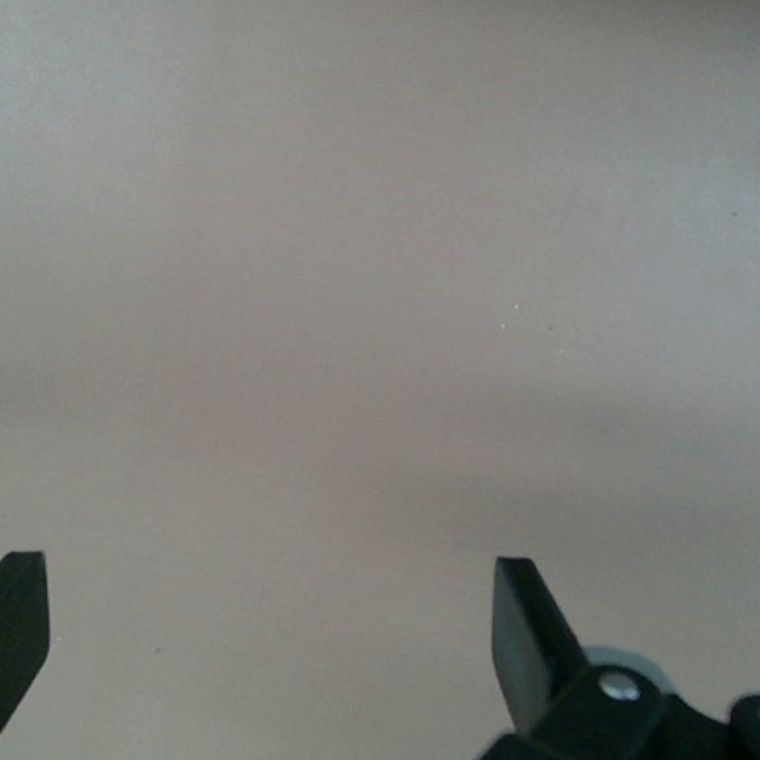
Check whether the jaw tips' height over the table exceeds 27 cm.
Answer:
yes
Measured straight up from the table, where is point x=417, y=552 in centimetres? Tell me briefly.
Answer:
Point x=417, y=552 is 0.0 cm above the table.
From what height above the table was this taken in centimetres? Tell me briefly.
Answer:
The lens's height over the table is 53.2 cm.
